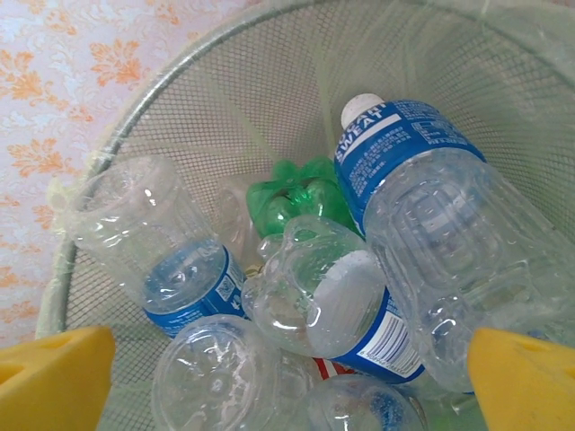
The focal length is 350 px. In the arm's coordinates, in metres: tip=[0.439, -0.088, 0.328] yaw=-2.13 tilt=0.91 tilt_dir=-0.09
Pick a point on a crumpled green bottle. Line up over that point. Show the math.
Crumpled green bottle: at (301, 192)
Spot straight below the gripper: (362, 340)
Offset right in the image ≈ -0.037 m
Offset up in the image ≈ 0.078 m
Image right, in the arm's axes = (cos(yaw), sin(yaw)) = (cos(-2.13), sin(-2.13)) = (-0.531, -0.848)
Image up, in the arm's axes = (-sin(yaw), cos(yaw)) = (0.848, -0.531)
Move = offset right * image right + offset up * image up = -0.037 * (-0.531, -0.848) + 0.078 * (0.848, -0.531) = (0.086, -0.010) m
New position = tip + move = (0.439, -0.088) + (0.086, -0.010) = (0.525, -0.098) m
Distance to move = sqrt(0.086^2 + (-0.010)^2) = 0.087 m
Lined up before the move (within 0.02 m)? 0.087 >= 0.02, so no
